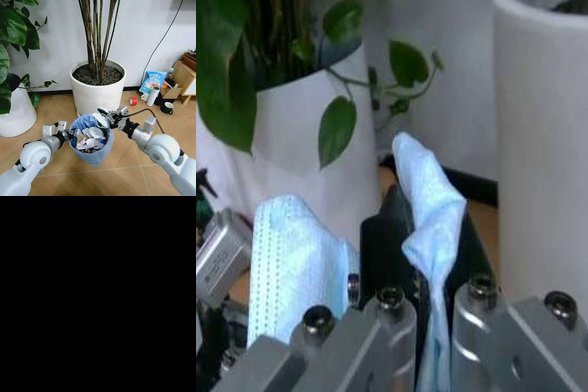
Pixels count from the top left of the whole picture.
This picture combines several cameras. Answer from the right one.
Prompt: how far is it the surface at (x=513, y=271) to the surface at (x=270, y=115)
[cm] Roughly is fine.
Response: 49 cm

Prompt: Q: distance between the surface at (x=432, y=115) and the surface at (x=285, y=49), in cm? Roughly is fine.
Response: 49 cm

Prompt: Looking at this photo, what's the depth of the surface at (x=586, y=278), in cm? Roughly is fine.
Response: 31 cm

Prompt: I'd like to know which is nearer the camera: the surface at (x=220, y=56) or the surface at (x=513, y=271).
Response: the surface at (x=513, y=271)

Prompt: Is the surface at (x=285, y=49) nearer to the camera than the surface at (x=480, y=59), or the other way round?
Response: the surface at (x=285, y=49)

